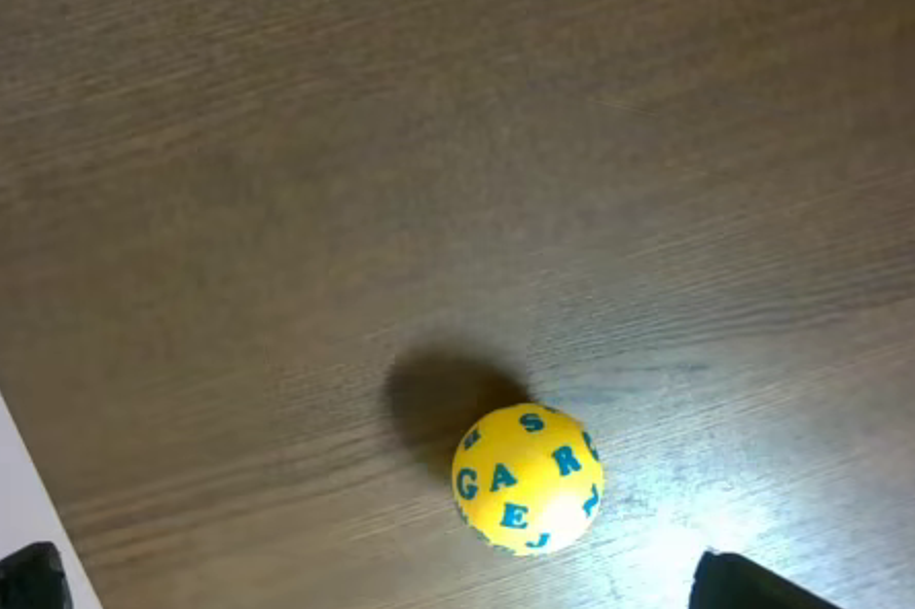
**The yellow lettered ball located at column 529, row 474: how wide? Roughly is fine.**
Roughly 6 centimetres

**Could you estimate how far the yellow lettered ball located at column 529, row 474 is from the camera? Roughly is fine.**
Roughly 27 centimetres

